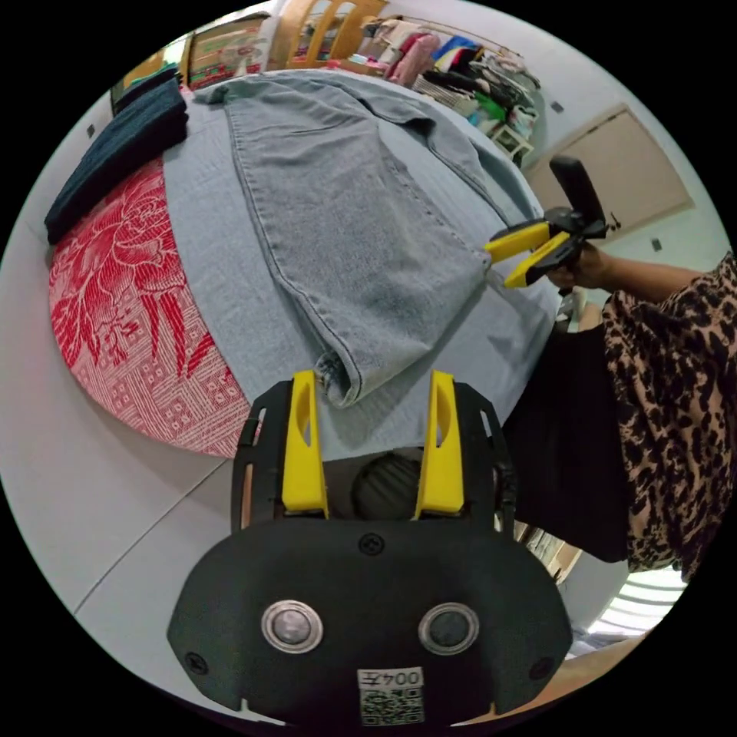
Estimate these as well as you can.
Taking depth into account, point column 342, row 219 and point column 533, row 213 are 22.4 in apart.
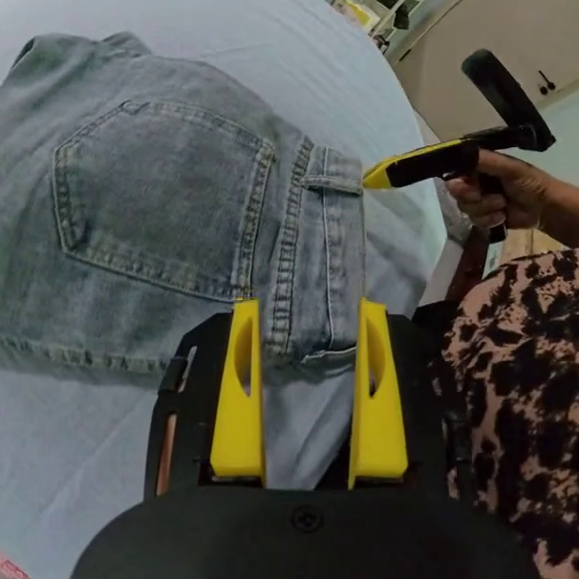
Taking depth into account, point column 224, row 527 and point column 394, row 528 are 1.4 in apart.
